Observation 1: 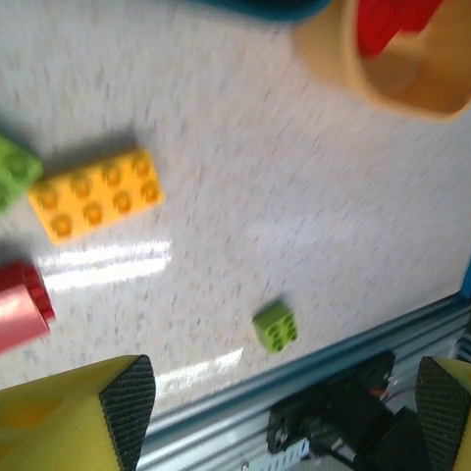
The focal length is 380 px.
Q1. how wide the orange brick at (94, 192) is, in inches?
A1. around 1.3 in

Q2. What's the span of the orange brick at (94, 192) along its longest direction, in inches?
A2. around 2.5 in

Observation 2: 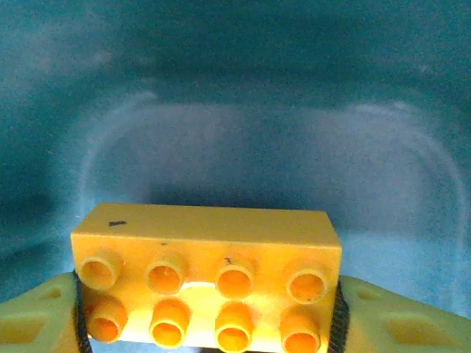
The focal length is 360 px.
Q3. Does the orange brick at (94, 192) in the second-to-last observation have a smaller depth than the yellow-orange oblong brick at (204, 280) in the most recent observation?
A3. no

